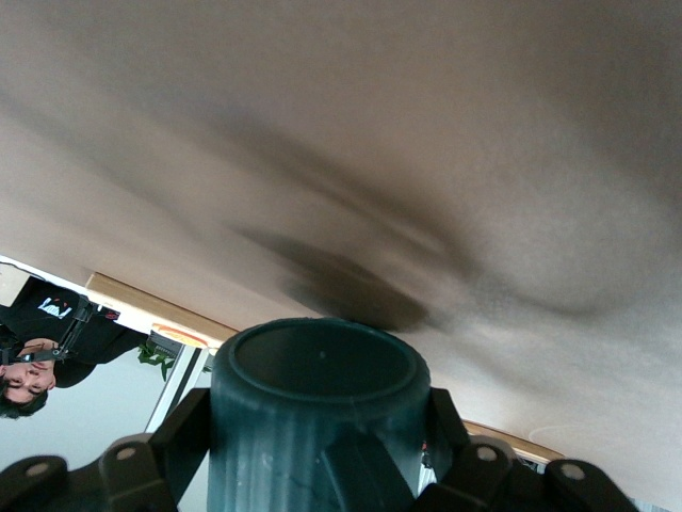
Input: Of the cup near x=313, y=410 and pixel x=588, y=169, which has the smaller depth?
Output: Pixel x=588, y=169 is nearer.
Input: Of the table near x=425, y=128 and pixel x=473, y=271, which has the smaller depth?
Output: The table near x=425, y=128 is nearer.
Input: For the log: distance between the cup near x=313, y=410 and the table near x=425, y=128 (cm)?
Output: 8.1 centimetres or so.
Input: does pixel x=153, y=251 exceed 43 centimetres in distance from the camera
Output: Nope.
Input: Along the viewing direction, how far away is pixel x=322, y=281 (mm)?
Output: 164 millimetres.
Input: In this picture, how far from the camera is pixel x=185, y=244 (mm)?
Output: 179 millimetres from the camera.
